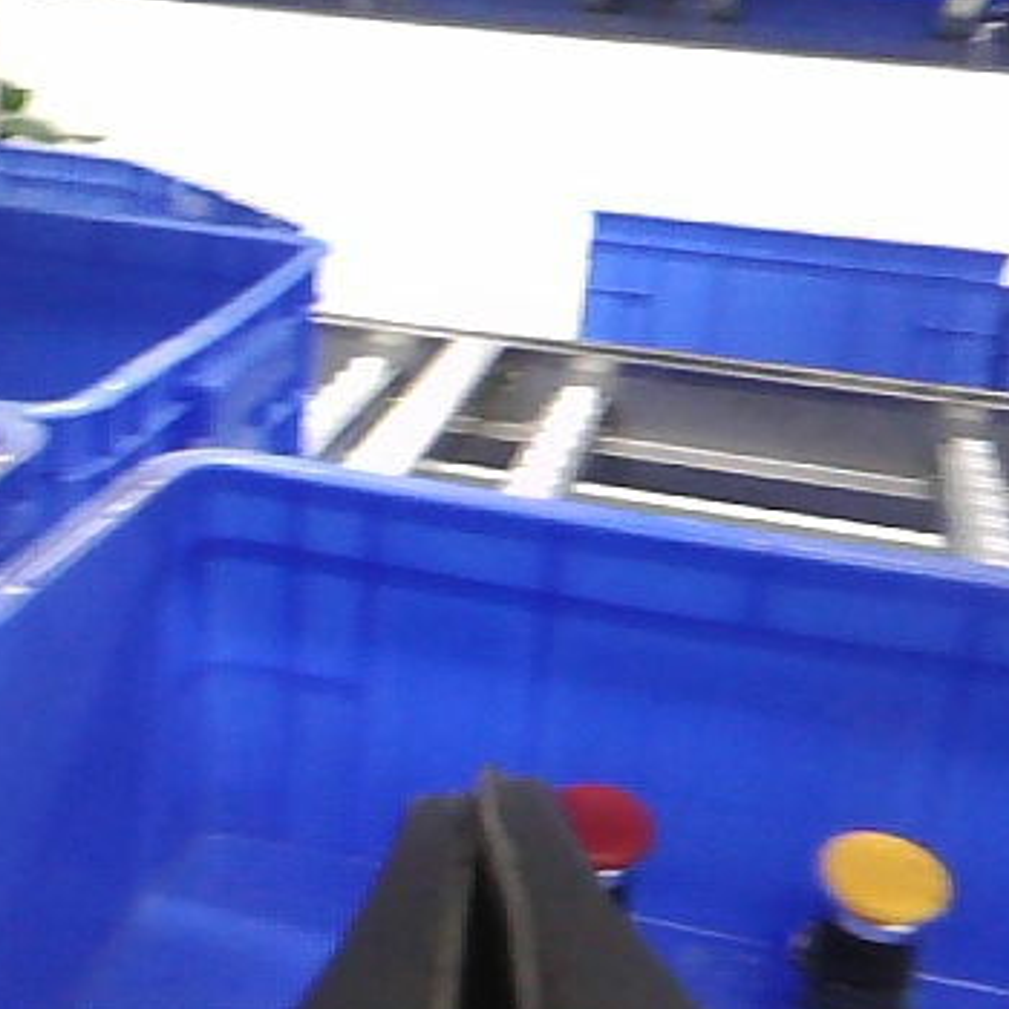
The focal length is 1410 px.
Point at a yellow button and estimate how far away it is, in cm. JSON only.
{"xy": [880, 877], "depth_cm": 41.8}
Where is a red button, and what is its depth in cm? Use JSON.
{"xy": [612, 820], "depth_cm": 43.9}
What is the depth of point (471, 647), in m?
0.476
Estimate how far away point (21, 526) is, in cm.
48.6
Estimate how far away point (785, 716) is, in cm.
45.8
